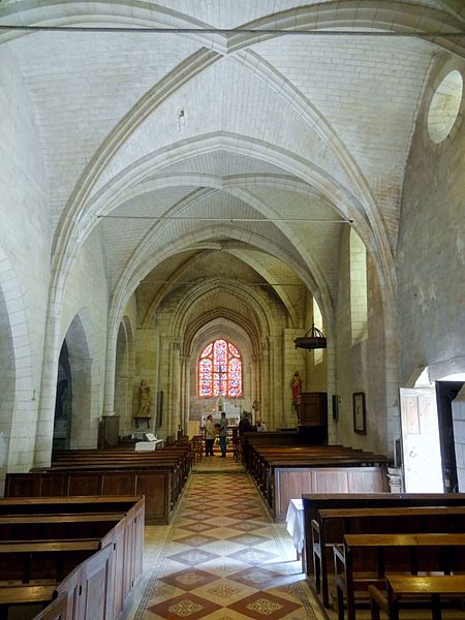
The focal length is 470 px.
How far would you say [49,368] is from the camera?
881 centimetres

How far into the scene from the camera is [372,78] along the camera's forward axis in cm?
759

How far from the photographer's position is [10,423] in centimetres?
790

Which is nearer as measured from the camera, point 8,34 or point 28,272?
point 8,34

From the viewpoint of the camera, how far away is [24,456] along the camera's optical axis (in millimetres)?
8086

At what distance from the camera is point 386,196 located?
356 inches

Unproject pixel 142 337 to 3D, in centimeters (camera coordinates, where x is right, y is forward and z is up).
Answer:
(-367, 1922, -111)

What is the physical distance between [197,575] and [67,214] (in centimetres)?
686

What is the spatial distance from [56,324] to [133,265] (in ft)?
16.8

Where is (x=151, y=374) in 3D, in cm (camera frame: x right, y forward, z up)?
(-324, 1891, -258)

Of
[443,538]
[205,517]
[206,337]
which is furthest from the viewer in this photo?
[206,337]

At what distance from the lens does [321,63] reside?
749 cm

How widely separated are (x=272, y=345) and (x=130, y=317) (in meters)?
6.22

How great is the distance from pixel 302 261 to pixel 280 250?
83cm

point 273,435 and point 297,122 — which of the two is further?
point 273,435

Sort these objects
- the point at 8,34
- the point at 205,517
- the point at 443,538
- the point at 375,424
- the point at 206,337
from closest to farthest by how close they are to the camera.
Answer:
the point at 443,538, the point at 8,34, the point at 205,517, the point at 375,424, the point at 206,337

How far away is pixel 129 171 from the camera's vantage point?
9516mm

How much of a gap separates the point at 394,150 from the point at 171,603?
782 cm

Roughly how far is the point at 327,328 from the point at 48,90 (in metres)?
9.37

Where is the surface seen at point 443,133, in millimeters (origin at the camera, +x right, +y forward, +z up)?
(3245, 7273, 2706)

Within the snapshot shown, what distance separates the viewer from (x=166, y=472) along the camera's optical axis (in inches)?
294

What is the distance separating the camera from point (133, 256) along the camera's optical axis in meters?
13.8

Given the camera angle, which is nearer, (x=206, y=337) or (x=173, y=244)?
(x=173, y=244)
